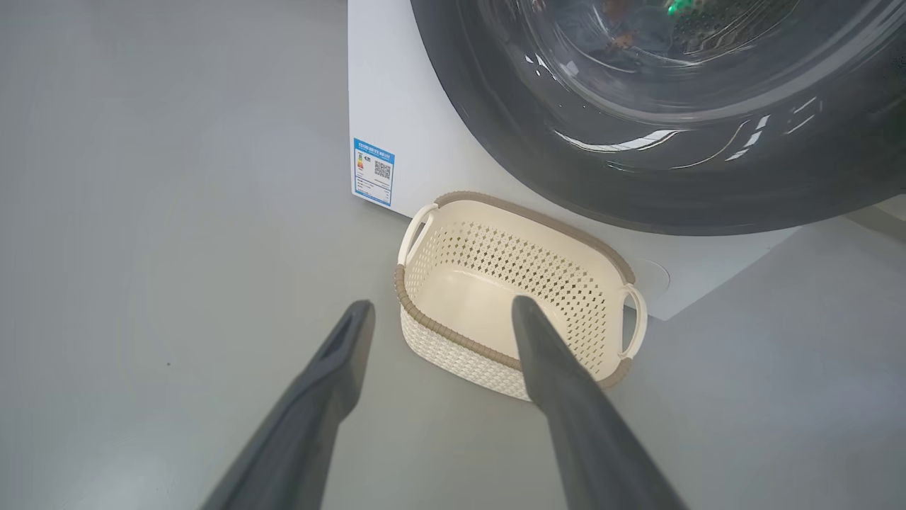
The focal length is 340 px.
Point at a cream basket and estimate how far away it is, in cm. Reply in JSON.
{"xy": [492, 252], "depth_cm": 52.6}
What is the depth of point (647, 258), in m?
0.47
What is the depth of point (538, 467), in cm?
39.4
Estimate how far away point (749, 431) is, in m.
0.47
